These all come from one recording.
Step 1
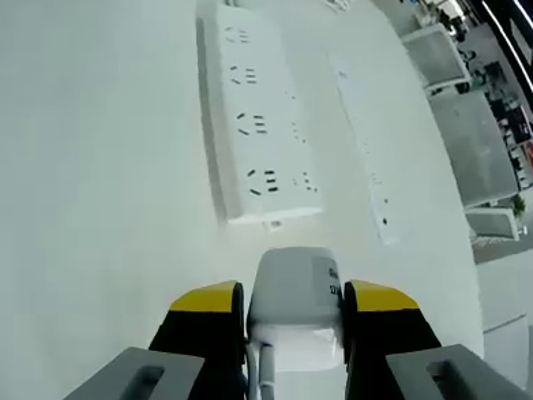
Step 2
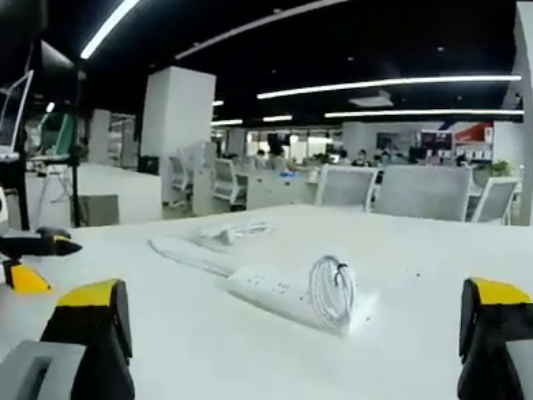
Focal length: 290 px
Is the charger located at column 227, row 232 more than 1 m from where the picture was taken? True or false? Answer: false
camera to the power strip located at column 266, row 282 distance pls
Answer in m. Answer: approx. 0.399 m
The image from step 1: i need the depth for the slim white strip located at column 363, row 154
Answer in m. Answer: approx. 0.375 m
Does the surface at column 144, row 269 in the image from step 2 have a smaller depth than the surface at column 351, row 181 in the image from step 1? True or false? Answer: false
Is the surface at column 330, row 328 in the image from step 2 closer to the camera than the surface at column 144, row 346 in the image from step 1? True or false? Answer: false
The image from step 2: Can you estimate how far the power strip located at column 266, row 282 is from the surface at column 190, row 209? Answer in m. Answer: approx. 4.178 m
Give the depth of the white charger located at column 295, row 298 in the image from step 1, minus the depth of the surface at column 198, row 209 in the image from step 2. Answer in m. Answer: -3.997 m
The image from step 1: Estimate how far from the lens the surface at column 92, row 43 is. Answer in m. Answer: approx. 0.165 m
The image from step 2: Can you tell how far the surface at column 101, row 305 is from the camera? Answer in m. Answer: approx. 0.088 m
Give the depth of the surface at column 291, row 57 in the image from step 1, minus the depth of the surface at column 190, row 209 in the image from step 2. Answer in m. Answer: -4.080 m
